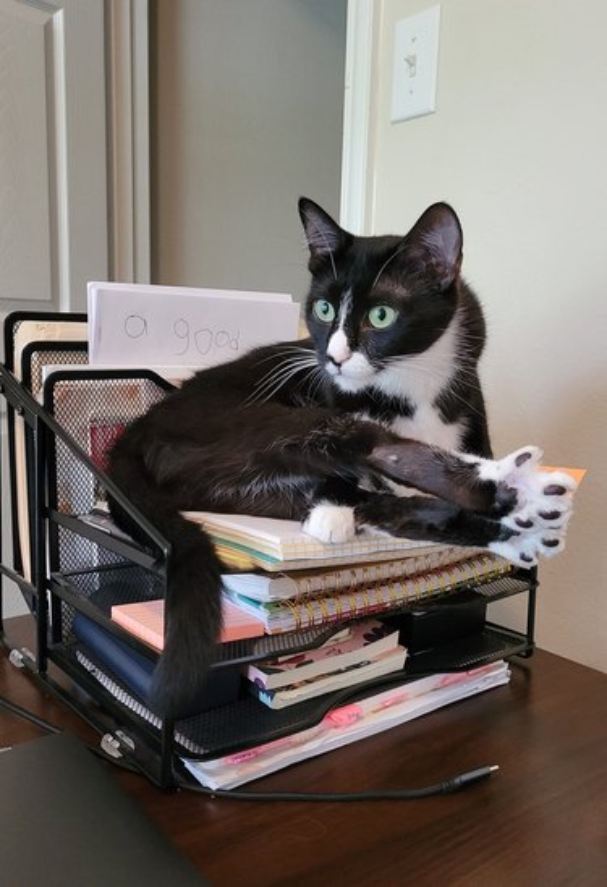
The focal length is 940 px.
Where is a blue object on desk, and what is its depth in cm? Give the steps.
Location: (146, 666)
Endpoints: (75, 633), (237, 698)
Size in pixels = √((237 − 75)² + (698 − 633)²) = 175 px
Real size ≈ 13.4 cm
Distance from the camera = focal length × real size / size in pixels = 940 × 13.4 / 175 = 72.0 cm
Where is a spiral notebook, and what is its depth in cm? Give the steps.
Location: (369, 596)
Endpoints: (243, 609), (509, 567)
Size in pixels = √((509 − 243)² + (609 − 567)²) = 269 px
Real size ≈ 21.0 cm
Distance from the camera = focal length × real size / size in pixels = 940 × 21.0 / 269 = 73.4 cm
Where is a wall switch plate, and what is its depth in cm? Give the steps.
Location: (415, 65)
Endpoints: (408, 118), (424, 10)
Size in pixels = √((424 − 408)² + (118 − 10)²) = 109 px
Real size ≈ 13.5 cm
Distance from the camera = focal length × real size / size in pixels = 940 × 13.5 / 109 = 116.4 cm
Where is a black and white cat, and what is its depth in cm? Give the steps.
Location: (339, 432)
Endpoints: (154, 680), (479, 326)
Size in pixels = √((479 − 154)² + (680 − 326)²) = 481 px
Real size ≈ 41.0 cm
Distance from the camera = focal length × real size / size in pixels = 940 × 41.0 / 481 = 80.1 cm
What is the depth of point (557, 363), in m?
1.043
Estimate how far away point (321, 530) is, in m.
0.686
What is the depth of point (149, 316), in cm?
95.6
